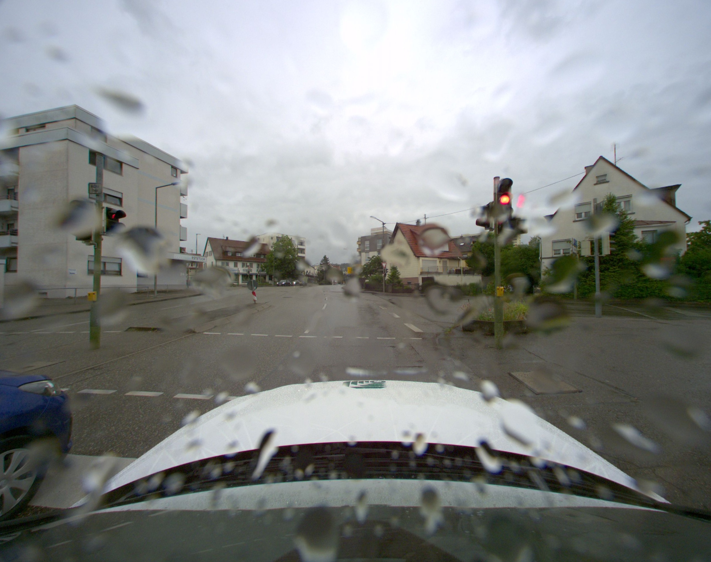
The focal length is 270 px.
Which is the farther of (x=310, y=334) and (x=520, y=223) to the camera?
(x=310, y=334)

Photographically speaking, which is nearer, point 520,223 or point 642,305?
point 520,223

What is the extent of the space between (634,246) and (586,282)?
138 inches

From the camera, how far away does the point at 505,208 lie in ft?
17.5

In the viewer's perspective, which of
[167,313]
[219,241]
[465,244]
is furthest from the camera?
[219,241]

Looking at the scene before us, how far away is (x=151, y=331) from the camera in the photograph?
296 inches

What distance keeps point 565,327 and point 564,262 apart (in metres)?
19.2

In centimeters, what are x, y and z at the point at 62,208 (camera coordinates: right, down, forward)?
(-2249, -526, 2011)

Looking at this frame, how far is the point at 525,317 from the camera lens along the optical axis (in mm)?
7460

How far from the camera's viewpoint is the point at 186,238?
106 ft

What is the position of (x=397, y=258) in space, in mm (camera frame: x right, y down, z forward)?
(5084, -2864, 36530)

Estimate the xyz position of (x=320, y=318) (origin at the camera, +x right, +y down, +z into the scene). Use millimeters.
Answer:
(-1575, 1531, 10531)

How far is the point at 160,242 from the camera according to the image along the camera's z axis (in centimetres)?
2923

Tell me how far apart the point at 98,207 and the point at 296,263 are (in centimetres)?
7097

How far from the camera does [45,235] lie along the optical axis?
20442 mm

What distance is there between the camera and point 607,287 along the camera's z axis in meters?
18.4

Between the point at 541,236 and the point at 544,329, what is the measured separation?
20698mm

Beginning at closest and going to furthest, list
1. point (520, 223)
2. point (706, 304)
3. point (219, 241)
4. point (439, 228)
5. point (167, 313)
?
point (520, 223) < point (167, 313) < point (706, 304) < point (439, 228) < point (219, 241)

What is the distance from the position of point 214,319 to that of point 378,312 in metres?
6.80

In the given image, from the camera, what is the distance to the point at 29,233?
68.2ft

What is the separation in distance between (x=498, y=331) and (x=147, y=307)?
16913 millimetres

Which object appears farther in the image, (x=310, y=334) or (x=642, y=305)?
(x=642, y=305)

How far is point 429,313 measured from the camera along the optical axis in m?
12.0
